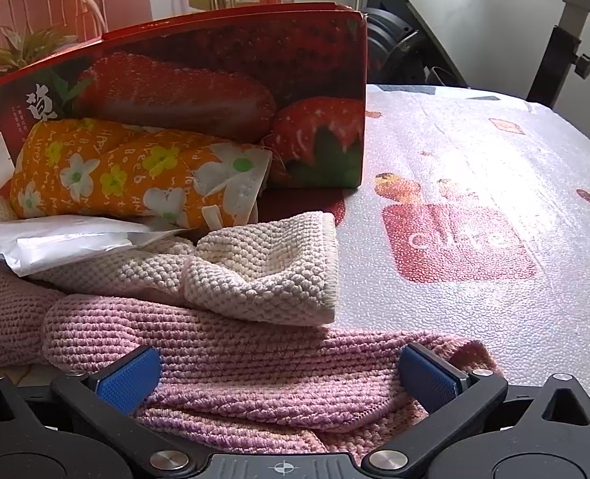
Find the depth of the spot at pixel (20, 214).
About 23.1 cm
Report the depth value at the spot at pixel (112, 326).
About 14.6 cm
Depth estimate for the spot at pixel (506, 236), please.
About 23.6 cm
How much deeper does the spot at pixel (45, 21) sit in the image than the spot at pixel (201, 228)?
About 41.4 cm
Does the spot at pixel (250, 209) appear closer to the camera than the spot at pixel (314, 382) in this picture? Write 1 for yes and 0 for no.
0
